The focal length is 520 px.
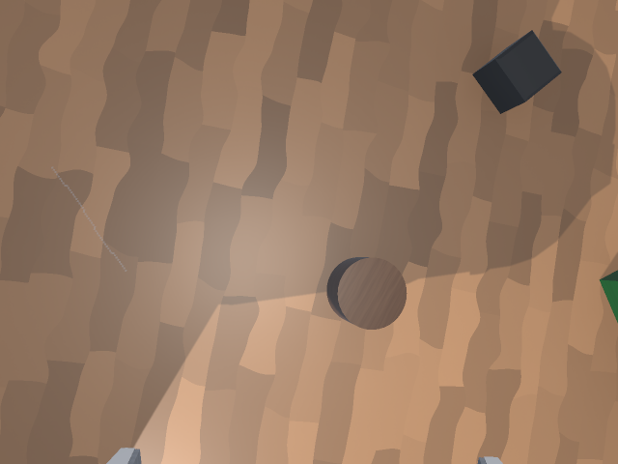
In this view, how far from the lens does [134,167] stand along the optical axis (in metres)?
0.22

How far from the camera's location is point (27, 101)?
215mm

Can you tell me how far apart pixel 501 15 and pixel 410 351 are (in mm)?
167

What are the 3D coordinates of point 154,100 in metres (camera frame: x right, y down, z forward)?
(-0.066, -0.056, 0.224)

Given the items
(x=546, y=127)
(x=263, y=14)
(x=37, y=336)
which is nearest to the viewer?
(x=37, y=336)

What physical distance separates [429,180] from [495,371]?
9.6 centimetres

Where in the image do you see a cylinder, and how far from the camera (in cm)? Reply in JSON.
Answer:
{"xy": [367, 292], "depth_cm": 21.6}

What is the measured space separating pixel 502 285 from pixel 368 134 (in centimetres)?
9.6

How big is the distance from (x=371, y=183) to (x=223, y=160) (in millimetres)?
67

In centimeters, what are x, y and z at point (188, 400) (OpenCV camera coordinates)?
(-5.1, 7.1, 22.2)

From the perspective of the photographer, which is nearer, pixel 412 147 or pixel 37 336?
pixel 37 336

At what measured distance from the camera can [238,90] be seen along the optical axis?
0.23 m

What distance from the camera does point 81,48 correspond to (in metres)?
0.22

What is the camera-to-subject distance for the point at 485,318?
248 millimetres

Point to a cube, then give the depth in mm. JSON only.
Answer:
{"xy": [517, 72], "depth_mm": 230}

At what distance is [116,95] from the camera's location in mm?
221

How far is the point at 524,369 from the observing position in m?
0.25

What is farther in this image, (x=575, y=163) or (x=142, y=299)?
(x=575, y=163)

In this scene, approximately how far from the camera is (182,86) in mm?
226
